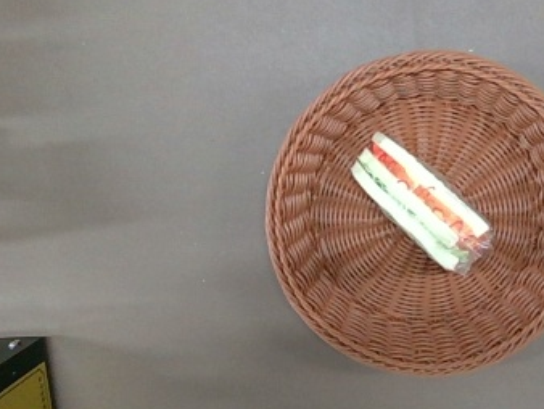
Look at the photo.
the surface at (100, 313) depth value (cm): 67
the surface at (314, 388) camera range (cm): 64
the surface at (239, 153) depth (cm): 62
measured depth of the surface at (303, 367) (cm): 64
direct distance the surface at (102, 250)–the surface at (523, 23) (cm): 47
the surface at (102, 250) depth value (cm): 66
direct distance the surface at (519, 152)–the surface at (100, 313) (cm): 45
